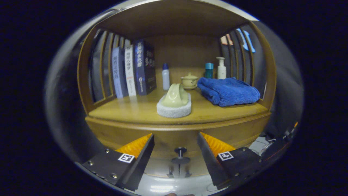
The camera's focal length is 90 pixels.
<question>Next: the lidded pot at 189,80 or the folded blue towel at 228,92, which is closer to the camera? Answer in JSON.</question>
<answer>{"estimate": "folded blue towel"}</answer>
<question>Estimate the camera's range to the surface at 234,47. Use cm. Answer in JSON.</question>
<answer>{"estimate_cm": 27.1}</answer>
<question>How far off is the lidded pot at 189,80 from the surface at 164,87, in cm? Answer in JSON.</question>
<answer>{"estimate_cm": 12.1}</answer>
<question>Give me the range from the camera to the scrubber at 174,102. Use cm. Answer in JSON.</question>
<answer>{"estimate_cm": 16.9}</answer>
